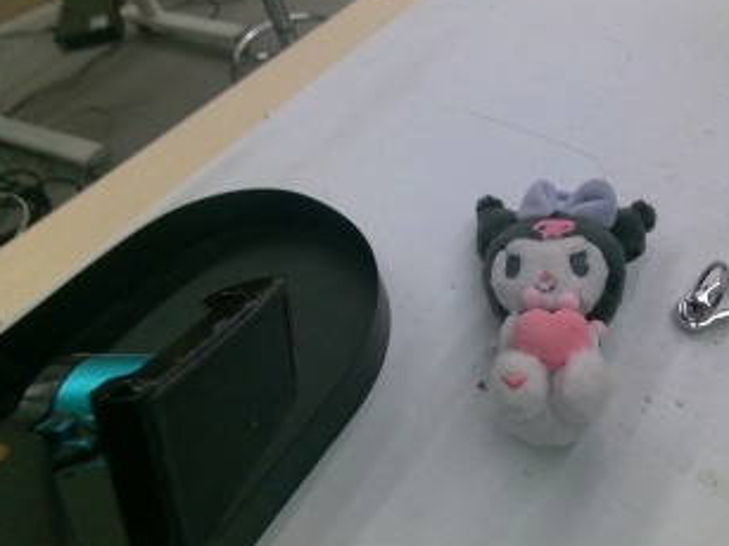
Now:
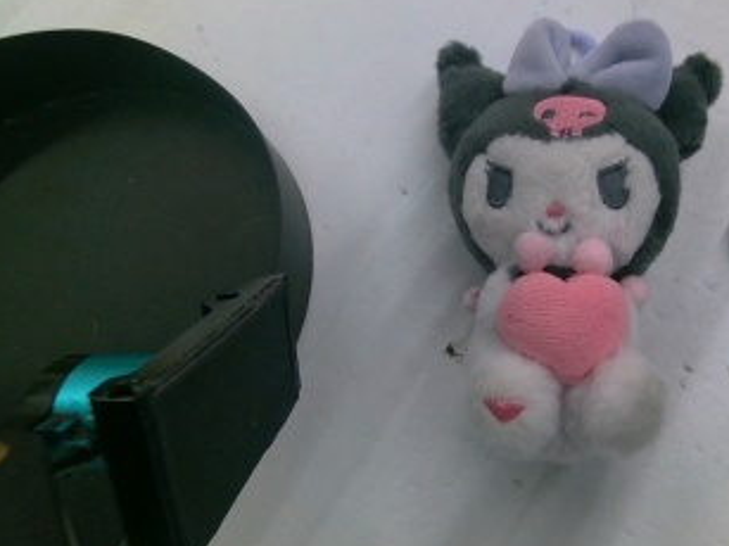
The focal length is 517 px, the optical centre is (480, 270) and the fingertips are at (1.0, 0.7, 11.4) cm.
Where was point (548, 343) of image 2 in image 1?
[539, 342]
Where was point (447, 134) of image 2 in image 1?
[482, 245]
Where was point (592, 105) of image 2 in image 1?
[567, 223]
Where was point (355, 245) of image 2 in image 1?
[418, 319]
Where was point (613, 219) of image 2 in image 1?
[580, 282]
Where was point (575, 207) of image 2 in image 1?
[556, 275]
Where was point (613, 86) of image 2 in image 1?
[581, 214]
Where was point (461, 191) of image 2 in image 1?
[490, 271]
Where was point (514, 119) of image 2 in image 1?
[522, 230]
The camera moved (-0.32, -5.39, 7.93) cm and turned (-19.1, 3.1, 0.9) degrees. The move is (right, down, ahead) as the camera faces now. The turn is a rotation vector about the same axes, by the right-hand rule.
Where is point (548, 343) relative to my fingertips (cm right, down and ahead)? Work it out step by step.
In image 1: (539, 342)
Lens distortion: small
Without the rotation = (539, 342) rotated by (19.1, -3.1, -0.9) degrees = (511, 167)
Shift in y = 167 - 343 = -176 px
Pixels from centre = 167 - 270 = -103 px
Depth = (focal length * move down - pixels from centre * move ahead) / shift = (517 * (-5.39) - (-103) * 7.93) / (-176) = (-2786.63 - (-816.79)) / (-176) = -1969.84 / (-176) = 11.2 cm
Right of the camera = (x - centre x) * depth / focal length = (548 - 480) * 11.2 / 517 = 1.5 cm
Down from the camera = (y - centre y) * depth / focal length = (343 - 270) * 11.2 / 517 = 1.6 cm
From the fingertips = (right, down, depth) - fingertips = (1.5, 1.6, 11.2) - (1.0, 0.7, 11.4) = (0.5, 0.9, -0.2) cm
Between the fingers? yes
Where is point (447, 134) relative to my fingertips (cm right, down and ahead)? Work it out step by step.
In image 1: (482, 245)
Lens distortion: small
Without the rotation = (482, 245) rotated by (19.1, -3.1, -0.9) degrees = (451, 63)
Shift in y = 63 - 134 = -71 px
Pixels from centre = 63 - 270 = -207 px
Depth = (focal length * move down - pixels from centre * move ahead) / shift = (517 * (-5.39) - (-207) * 7.93) / (-71) = (-2786.63 - (-1641.51)) / (-71) = -1145.12 / (-71) = 16.1 cm
Right of the camera = (x - centre x) * depth / focal length = (447 - 480) * 16.1 / 517 = -1.0 cm
Down from the camera = (y - centre y) * depth / focal length = (134 - 270) * 16.1 / 517 = -4.2 cm
From the fingertips = (right, down, depth) - fingertips = (-1.0, -4.2, 16.1) - (1.0, 0.7, 11.4) = (-2.0, -4.9, 4.7) cm
Between the fingers? no
